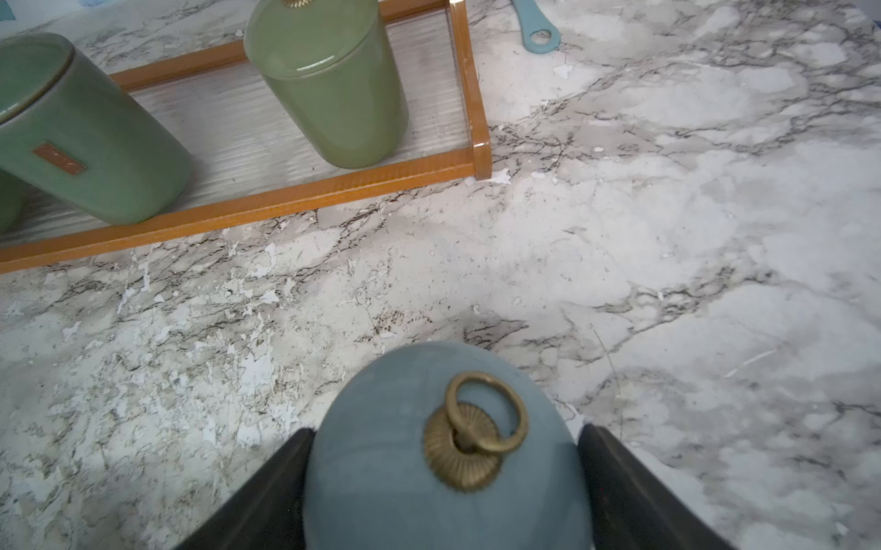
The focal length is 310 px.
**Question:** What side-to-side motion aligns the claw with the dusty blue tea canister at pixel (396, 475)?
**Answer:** Left by 1.1 cm.

